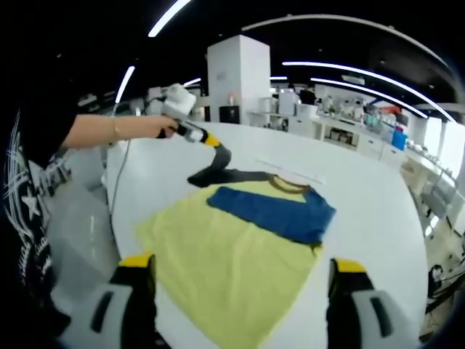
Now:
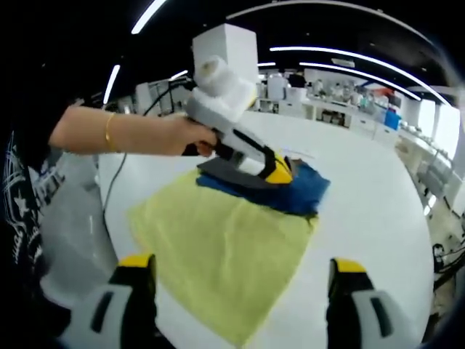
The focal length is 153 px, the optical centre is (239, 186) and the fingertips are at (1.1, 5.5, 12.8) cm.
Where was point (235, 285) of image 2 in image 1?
[240, 305]
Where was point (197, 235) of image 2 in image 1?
[206, 256]
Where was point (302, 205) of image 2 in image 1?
[308, 233]
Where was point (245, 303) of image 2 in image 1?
[249, 322]
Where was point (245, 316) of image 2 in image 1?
[247, 333]
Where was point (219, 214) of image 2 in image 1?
[228, 236]
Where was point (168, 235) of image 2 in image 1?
[177, 253]
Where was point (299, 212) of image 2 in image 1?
[305, 241]
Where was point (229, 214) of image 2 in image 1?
[238, 237]
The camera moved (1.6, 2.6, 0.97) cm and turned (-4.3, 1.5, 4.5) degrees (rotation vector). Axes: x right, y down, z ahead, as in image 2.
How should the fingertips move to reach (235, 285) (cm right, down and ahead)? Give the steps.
In image 1: (240, 305)
Lens distortion: too large to triangulate
Depth ≈ 18.1 cm
Right of the camera ≈ -0.5 cm
Down from the camera ≈ 13.8 cm
From the fingertips = (right, down, depth) − fingertips = (-0.5, 13.8, 18.1) − (1.1, 5.5, 12.8) = (-1.6, 8.3, 5.3) cm
Between the fingers? no
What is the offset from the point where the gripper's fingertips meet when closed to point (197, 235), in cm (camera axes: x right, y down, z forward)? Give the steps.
In image 1: (206, 256)
Lens distortion: small
Without the rotation = (206, 256) rotated by (4.3, -1.5, -4.5) degrees = (208, 245)
Shift in x = 208 − 197 = 11 px
Pixels from centre = 208 − 239 = -31 px
Depth = (focal length × move right − pixels from centre × move ahead) / shift = (153 × 1.6 − (-31) × 0.97) / 11 = (244.8 − (-30.07)) / 11 = 274.87 / 11 = 25.0 cm
Right of the camera ≈ -7.4 cm
Down from the camera ≈ 8.6 cm
From the fingertips = (right, down, depth) − fingertips = (-7.4, 8.6, 25.0) − (1.1, 5.5, 12.8) = (-8.5, 3.1, 12.2) cm
Between the fingers? no
